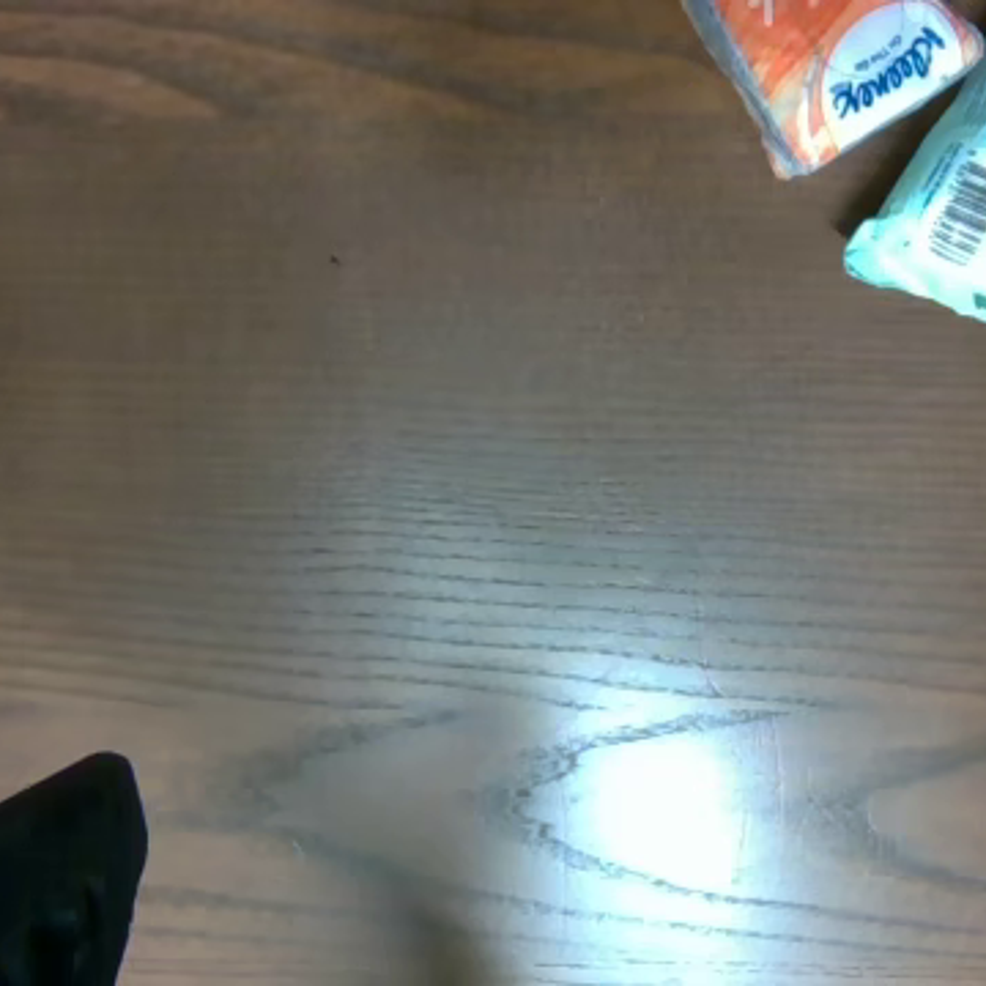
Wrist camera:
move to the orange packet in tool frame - 0.064 m right, then 0.072 m up, then 0.160 m forward
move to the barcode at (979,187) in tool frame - 0.102 m right, then 0.045 m up, then 0.156 m forward
